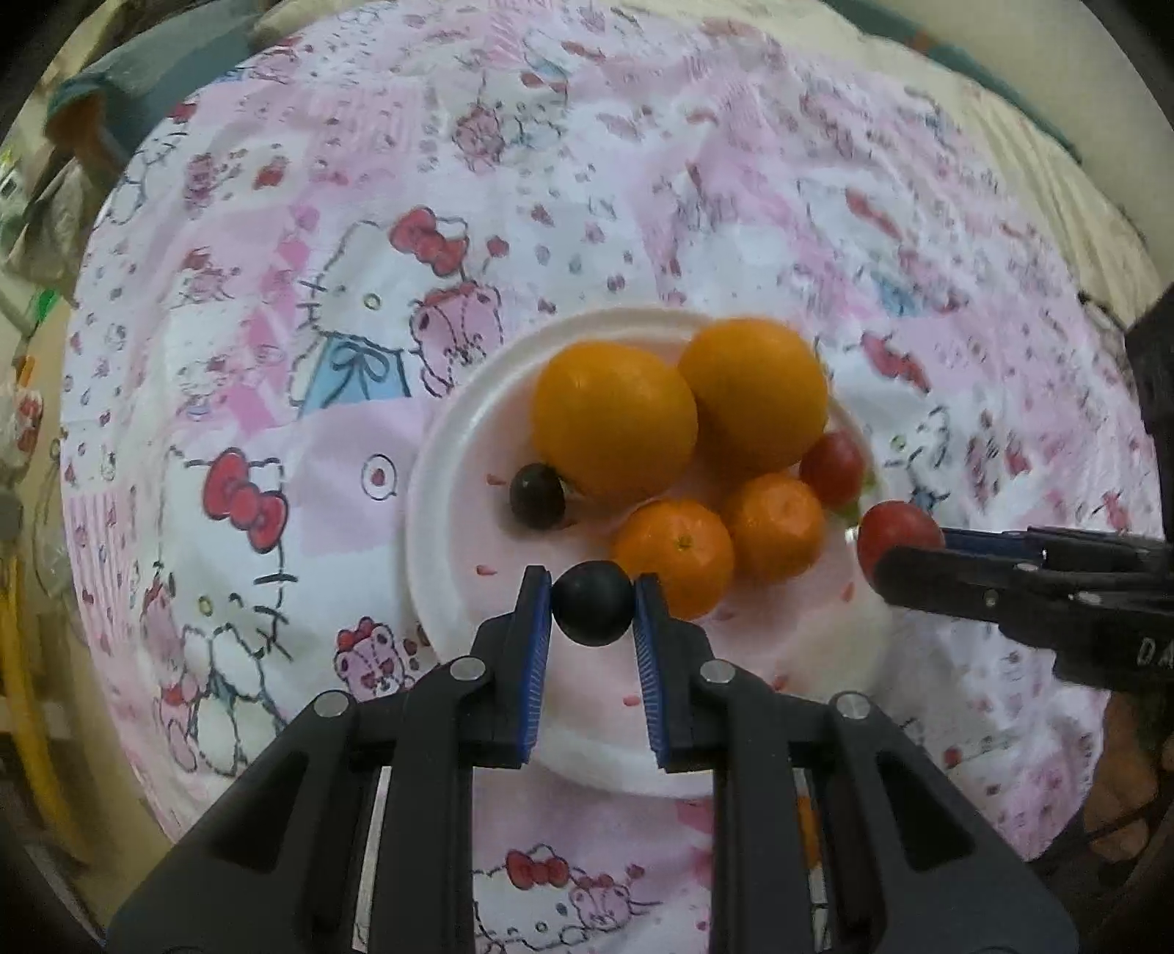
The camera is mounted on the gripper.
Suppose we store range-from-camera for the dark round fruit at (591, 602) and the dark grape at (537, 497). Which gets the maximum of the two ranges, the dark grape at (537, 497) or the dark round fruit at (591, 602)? the dark grape
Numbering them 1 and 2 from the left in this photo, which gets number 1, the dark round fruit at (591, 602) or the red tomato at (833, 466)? the dark round fruit
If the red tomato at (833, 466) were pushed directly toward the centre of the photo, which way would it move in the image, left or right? left
